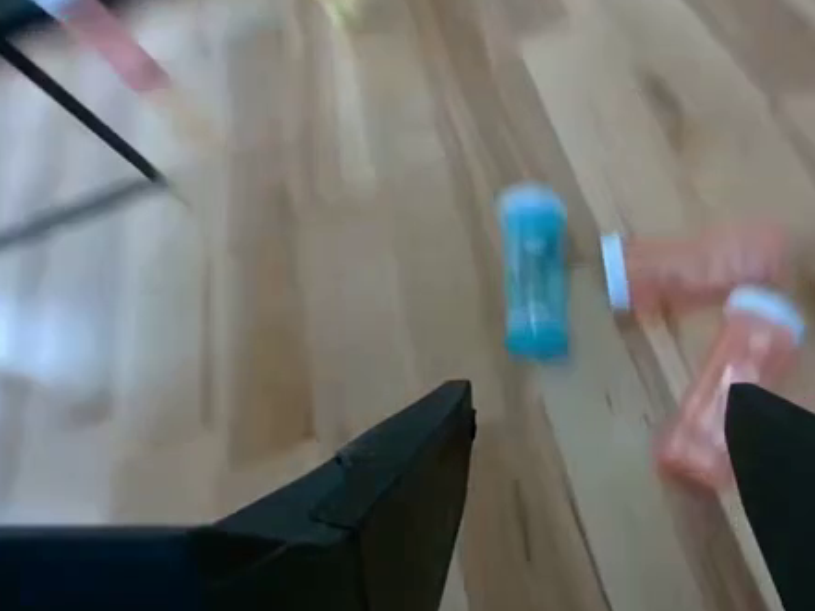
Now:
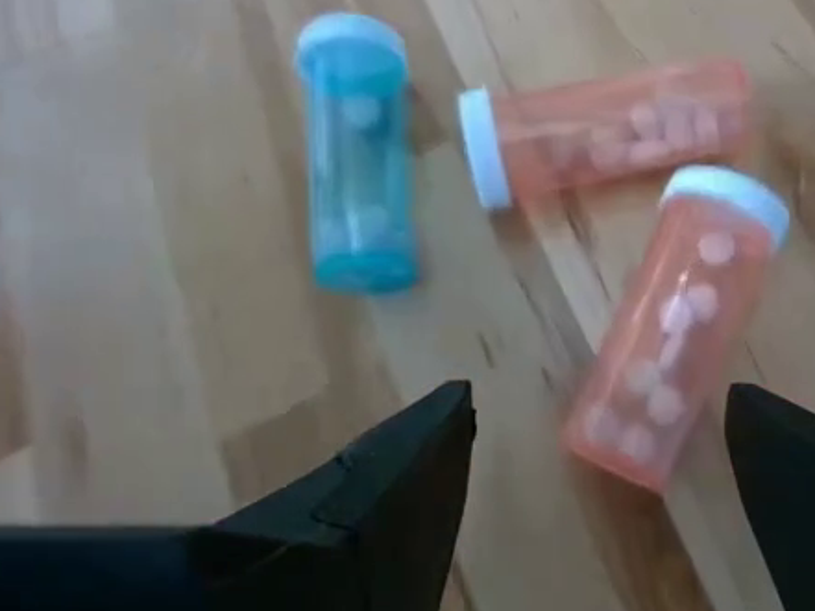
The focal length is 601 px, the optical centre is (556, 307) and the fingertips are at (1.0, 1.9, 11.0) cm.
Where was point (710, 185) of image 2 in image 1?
[755, 300]
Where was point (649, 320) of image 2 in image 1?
[713, 384]
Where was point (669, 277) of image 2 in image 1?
[727, 358]
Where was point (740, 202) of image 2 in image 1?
[775, 311]
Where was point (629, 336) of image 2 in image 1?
[699, 393]
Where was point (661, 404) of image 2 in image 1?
[721, 438]
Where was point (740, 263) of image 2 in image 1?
[773, 351]
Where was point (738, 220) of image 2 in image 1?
[773, 323]
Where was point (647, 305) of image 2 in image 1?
[712, 374]
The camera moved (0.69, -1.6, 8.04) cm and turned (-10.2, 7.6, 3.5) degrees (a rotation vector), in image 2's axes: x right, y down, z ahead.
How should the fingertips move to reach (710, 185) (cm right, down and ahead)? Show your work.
Match in image 1: (755, 300)
Lens distortion: small
With the camera's turn undone = (755, 300) rotated by (10.2, -7.6, -3.5) degrees = (669, 184)
Shift in x = 669 − 710 = -41 px
Pixels from centre = 669 − 556 = 113 px
Depth = (focal length × move right − pixels from centre × move ahead) / shift = (601 × 0.69 − 113 × 8.04) / (-41) = (414.69 − 908.52) / (-41) = -493.83 / (-41) = 12.0 cm
Right of the camera = (x − centre x) × depth / focal length = (710 − 556) × 12.0 / 601 = 3.1 cm
Down from the camera = (y − centre y) × depth / focal length = (185 − 307) × 12.0 / 601 = -2.4 cm
From the fingertips = (right, down, depth) − fingertips = (3.1, -2.4, 12.0) − (1.0, 1.9, 11.0) = (2.1, -4.3, 1.0) cm
If I closed now, would that point be between the fingertips? no
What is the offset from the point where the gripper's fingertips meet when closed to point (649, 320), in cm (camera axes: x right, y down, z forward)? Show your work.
Match in image 1: (713, 384)
Lens distortion: small
With the camera's turn undone = (713, 384) rotated by (10.2, -7.6, -3.5) degrees = (630, 269)
Shift in y = 269 − 320 = -51 px
Pixels from centre = 269 − 307 = -38 px
Depth = (focal length × move down − pixels from centre × move ahead) / shift = (601 × (-1.6) − (-38) × 8.04) / (-51) = (-961.6 − (-305.52)) / (-51) = -656.08 / (-51) = 12.9 cm
Right of the camera = (x − centre x) × depth / focal length = (649 − 556) × 12.9 / 601 = 2.0 cm
Down from the camera = (y − centre y) × depth / focal length = (320 − 307) × 12.9 / 601 = 0.3 cm
From the fingertips = (right, down, depth) − fingertips = (2.0, 0.3, 12.9) − (1.0, 1.9, 11.0) = (1.0, -1.6, 1.9) cm
If I closed now, would that point be between the fingertips? no
